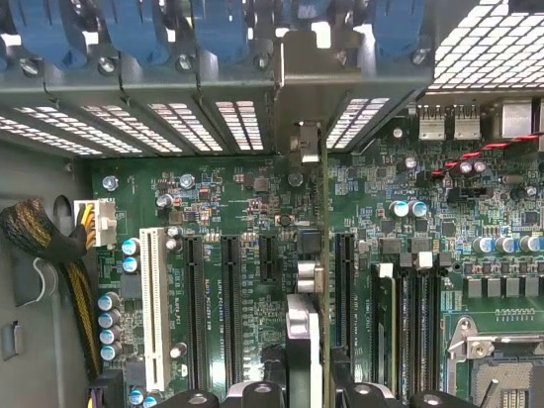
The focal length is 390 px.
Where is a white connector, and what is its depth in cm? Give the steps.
Location: (105, 220)
Endpoints: (95, 200), (95, 246)
Size in the image = 246 − 200 = 46 px
Physical size ≈ 2.2 cm
Depth = focal length × physical size / size in the image = 390 × 2.2 / 46 = 18.7 cm
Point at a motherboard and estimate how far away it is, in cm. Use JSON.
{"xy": [461, 279], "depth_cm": 21.3}
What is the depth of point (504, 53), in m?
0.14
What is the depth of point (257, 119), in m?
0.14
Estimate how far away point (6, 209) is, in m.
0.15
